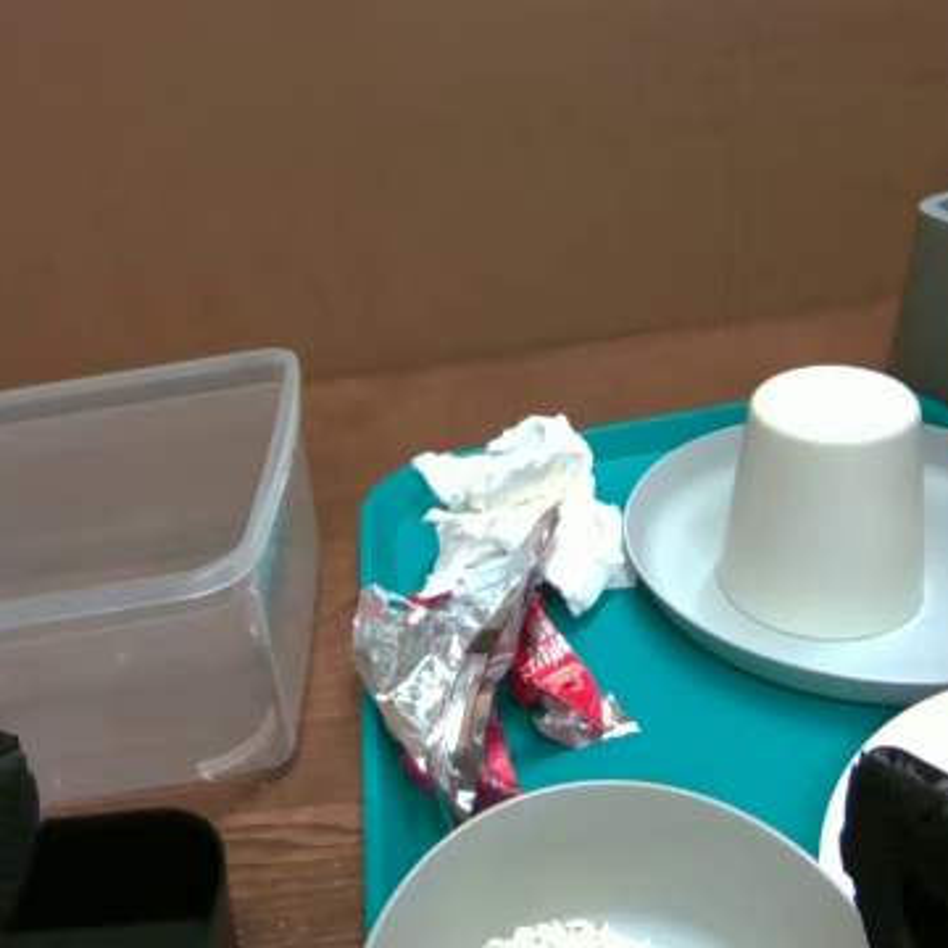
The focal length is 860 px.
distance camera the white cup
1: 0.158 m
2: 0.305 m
2
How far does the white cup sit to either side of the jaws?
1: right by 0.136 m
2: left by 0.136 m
1
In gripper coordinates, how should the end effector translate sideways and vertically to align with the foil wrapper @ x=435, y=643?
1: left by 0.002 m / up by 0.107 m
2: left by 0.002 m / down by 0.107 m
2
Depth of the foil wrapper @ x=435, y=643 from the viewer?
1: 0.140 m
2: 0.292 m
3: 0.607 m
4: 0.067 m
2
